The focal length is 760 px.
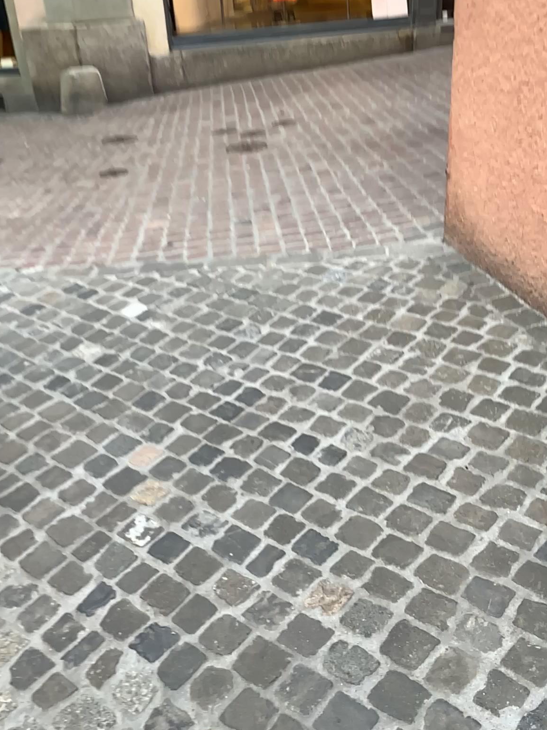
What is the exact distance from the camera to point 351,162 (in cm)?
468

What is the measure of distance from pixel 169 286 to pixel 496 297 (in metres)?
1.37

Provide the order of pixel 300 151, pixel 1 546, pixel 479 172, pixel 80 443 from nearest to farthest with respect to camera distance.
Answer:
pixel 1 546 → pixel 80 443 → pixel 479 172 → pixel 300 151

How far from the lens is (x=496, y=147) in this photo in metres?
2.73

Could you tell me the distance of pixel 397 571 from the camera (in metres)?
1.76

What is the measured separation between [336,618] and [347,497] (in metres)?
0.40

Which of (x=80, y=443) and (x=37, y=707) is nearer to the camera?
(x=37, y=707)

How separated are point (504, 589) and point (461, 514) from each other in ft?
0.85

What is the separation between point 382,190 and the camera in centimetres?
413

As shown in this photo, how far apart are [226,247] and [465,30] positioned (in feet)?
4.84

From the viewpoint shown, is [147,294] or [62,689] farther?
[147,294]

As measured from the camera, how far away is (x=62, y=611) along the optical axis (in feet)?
5.88

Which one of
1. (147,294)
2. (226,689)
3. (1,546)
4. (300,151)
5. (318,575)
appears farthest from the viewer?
(300,151)

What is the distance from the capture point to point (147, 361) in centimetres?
277

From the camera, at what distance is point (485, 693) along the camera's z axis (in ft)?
4.82

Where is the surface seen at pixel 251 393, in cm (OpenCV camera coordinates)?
(-7, 9, 250)

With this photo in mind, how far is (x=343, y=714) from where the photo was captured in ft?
4.82

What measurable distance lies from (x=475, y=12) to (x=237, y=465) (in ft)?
5.99

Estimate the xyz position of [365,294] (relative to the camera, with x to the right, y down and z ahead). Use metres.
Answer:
(0.36, -0.28, 3.03)

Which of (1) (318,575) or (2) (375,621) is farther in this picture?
(1) (318,575)

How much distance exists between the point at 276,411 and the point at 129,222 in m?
2.25

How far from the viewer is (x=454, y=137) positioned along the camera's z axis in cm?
295

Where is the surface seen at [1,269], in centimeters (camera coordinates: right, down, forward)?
(-136, -48, 379)
